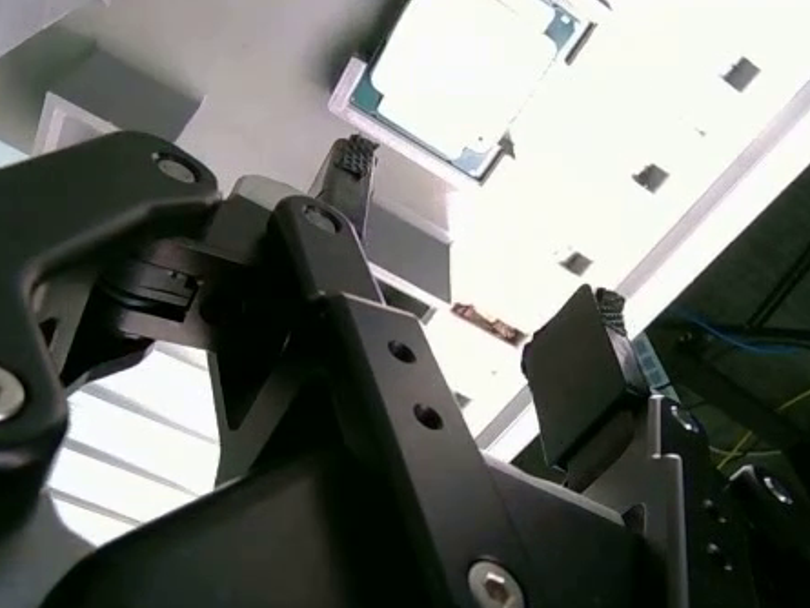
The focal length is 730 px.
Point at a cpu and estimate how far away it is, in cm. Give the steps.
Position in the image: (461, 70)
Endpoints: (399, 18), (528, 99)
Apparent size = sqrt((528 - 399)^2 + (99 - 18)^2) = 152 px
Actual size ≈ 4.4 cm
Distance from the camera = focal length * actual size / apparent size = 730 * 4.4 / 152 = 21.1 cm
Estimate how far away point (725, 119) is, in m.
0.234
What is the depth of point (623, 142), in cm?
24.1
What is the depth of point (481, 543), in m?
0.074
